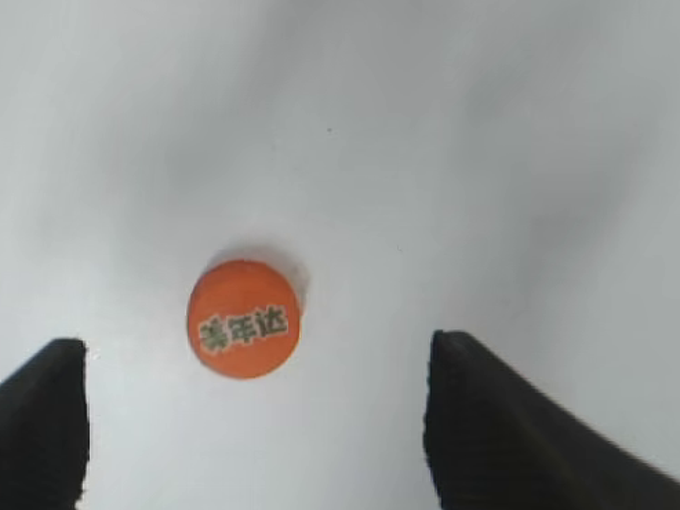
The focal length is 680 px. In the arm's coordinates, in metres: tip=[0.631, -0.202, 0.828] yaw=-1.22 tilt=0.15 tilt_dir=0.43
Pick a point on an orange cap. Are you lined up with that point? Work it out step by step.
Orange cap: pixel (243, 319)
Where the gripper would land: (261, 310)
Gap right in the picture ≈ -0.005 m
Gap up in the picture ≈ -0.001 m
Picture right, in the arm's axes = (cos(yaw), sin(yaw)) = (cos(-1.22), sin(-1.22)) = (0.344, -0.939)
Picture up, in the arm's axes = (-sin(yaw), cos(yaw)) = (0.939, 0.344)
Move = gap right × picture right + gap up × picture up = -0.005 × (0.344, -0.939) + (-0.001) × (0.939, 0.344) = (-0.003, 0.004) m
Target = tip + move = (0.631, -0.202) + (-0.003, 0.004) = (0.628, -0.198) m
Distance to move = √((-0.003)² + 0.004²) = 0.005 m
Lined up (within 0.02 m)? 0.005 < 0.02, so yes
